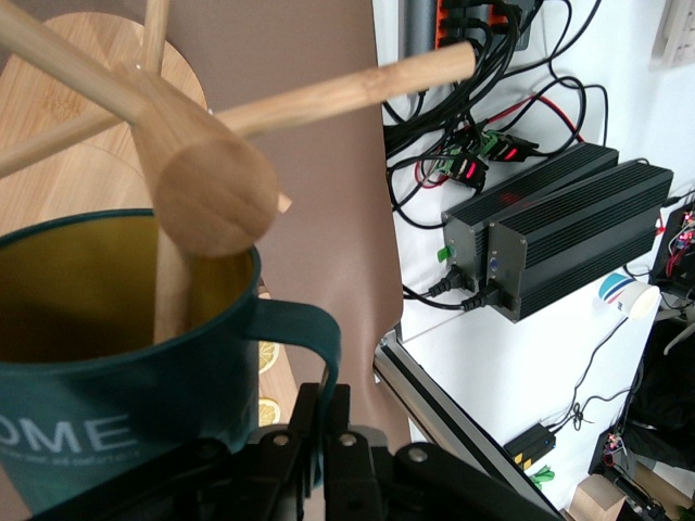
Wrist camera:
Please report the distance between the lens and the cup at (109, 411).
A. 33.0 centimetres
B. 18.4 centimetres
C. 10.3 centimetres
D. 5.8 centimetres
C
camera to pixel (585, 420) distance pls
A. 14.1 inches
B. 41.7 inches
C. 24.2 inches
B
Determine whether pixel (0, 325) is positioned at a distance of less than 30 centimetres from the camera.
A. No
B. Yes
B
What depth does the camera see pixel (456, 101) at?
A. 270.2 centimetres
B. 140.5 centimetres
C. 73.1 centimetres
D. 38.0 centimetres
D
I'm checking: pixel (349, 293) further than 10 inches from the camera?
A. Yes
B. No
A
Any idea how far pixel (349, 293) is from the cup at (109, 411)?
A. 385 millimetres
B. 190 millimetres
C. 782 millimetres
A
